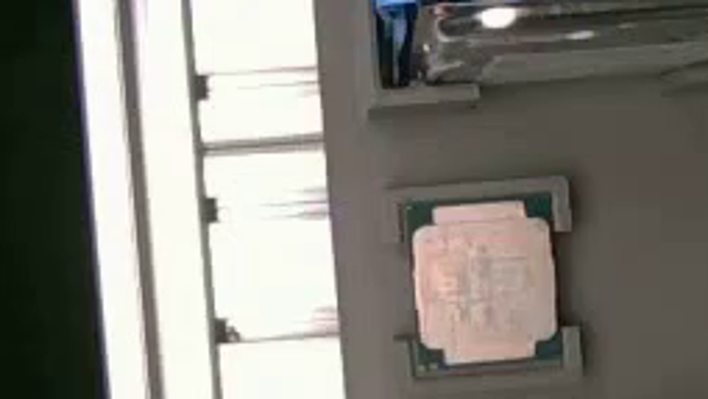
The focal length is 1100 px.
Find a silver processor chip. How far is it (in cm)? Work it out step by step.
Pixel: (483, 260)
Edges: (479, 205), (491, 361)
Size in the image = √((491 - 479)² + (361 - 205)²) = 156 px
Physical size ≈ 4.6 cm
Depth = focal length · physical size / size in the image = 1100 · 4.6 / 156 = 32.4 cm
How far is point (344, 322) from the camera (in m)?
0.336
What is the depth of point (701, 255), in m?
0.333
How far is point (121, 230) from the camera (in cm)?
33.6
